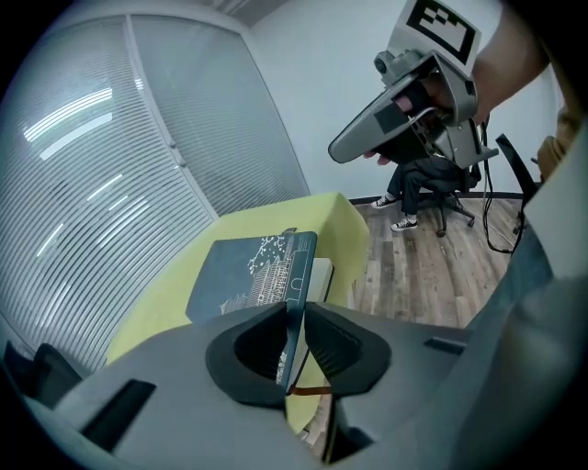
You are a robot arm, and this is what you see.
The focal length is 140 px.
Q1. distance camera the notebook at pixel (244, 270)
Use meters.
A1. 0.150 m

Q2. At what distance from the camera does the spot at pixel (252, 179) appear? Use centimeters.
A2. 87.1 cm

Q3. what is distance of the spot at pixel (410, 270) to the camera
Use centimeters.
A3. 75.6 cm

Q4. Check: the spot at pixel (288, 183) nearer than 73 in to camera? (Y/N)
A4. Y

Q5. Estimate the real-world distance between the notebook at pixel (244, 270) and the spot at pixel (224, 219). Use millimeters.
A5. 499 mm

